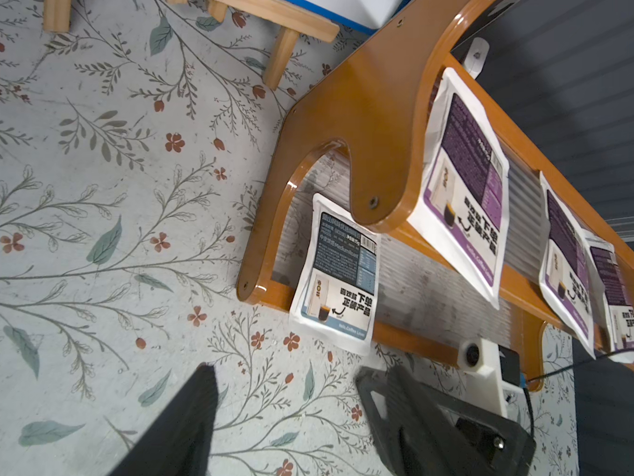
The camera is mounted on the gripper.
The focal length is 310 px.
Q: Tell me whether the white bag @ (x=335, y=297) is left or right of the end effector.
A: right
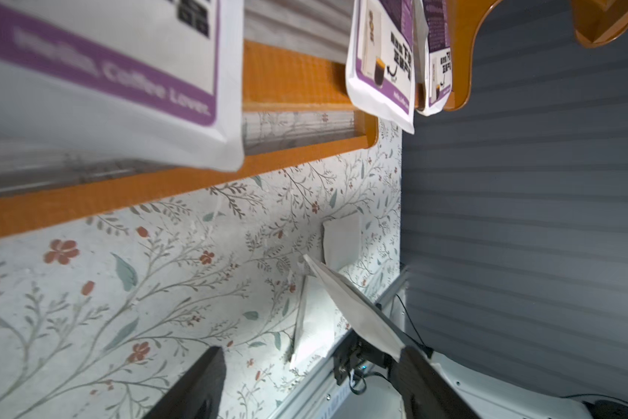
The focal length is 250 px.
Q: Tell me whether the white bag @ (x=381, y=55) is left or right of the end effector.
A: right
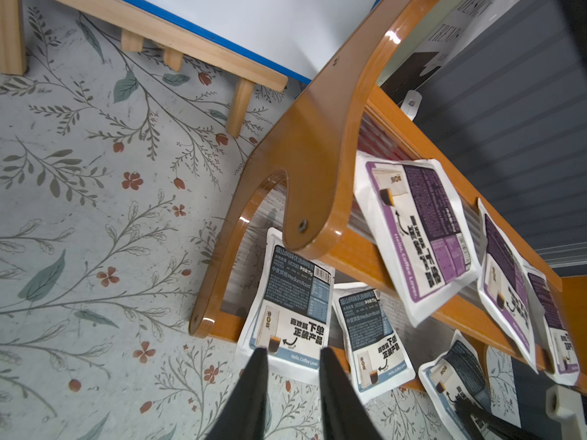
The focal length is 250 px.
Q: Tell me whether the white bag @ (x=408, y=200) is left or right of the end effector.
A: right
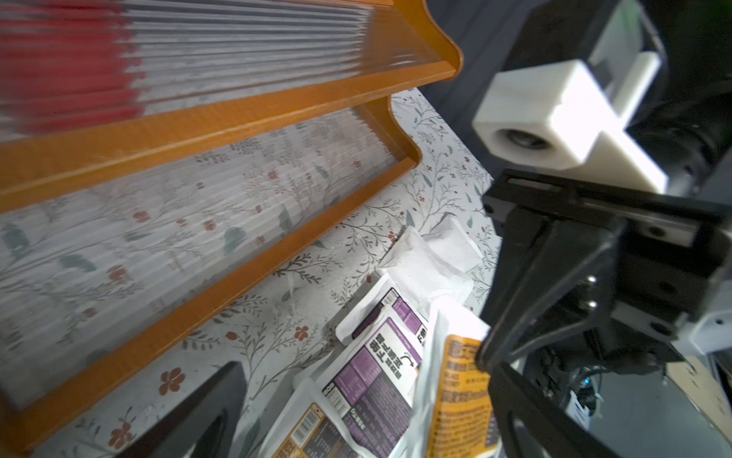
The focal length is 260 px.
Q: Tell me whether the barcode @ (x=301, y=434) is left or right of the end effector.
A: left
